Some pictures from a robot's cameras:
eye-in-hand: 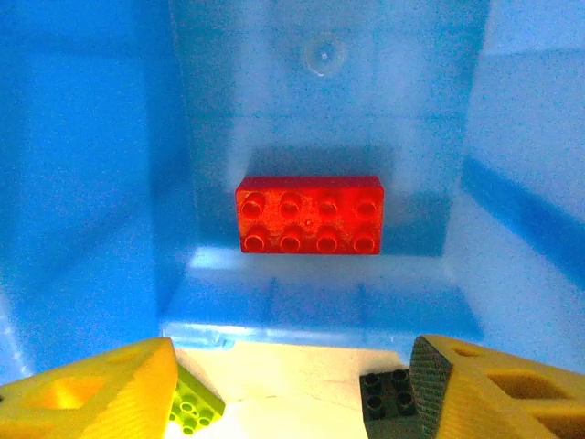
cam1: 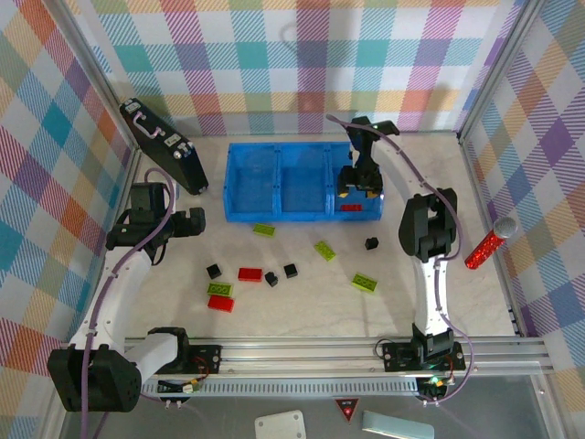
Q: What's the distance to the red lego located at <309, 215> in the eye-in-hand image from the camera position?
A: 6.2 inches
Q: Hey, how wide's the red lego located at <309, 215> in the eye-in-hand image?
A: 1.4 inches
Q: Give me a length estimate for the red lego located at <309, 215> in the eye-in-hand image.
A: 2.5 inches
